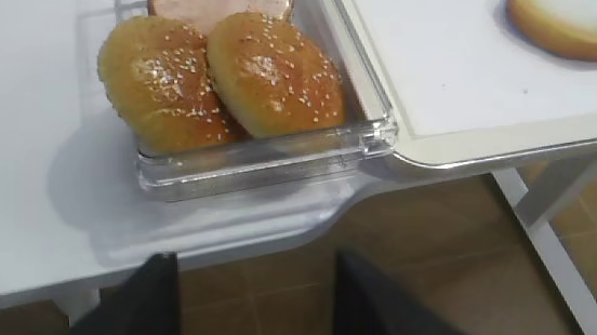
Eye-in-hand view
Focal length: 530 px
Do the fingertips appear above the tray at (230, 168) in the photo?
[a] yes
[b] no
[b] no

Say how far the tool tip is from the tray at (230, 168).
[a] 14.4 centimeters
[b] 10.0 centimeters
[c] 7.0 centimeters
[a] 14.4 centimeters

